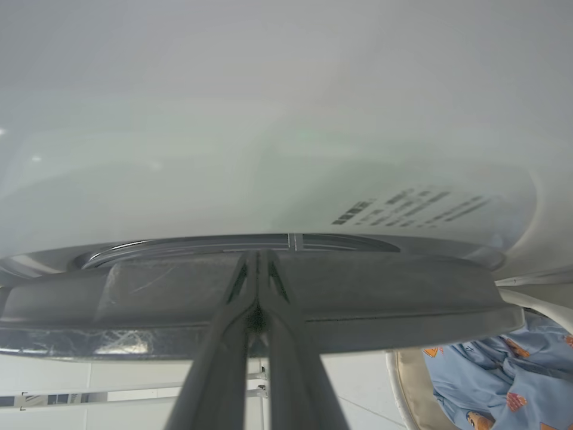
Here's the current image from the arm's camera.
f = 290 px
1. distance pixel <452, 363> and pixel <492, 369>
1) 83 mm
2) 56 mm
2
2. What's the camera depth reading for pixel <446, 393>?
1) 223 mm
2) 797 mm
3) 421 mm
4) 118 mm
3
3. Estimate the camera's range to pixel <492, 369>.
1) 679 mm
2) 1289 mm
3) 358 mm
3
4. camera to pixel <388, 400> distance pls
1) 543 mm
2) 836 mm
2
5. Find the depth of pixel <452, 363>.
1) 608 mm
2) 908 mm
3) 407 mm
3
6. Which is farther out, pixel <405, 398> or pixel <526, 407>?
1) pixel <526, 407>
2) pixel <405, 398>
2
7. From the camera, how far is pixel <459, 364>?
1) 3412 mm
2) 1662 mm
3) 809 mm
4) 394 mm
4
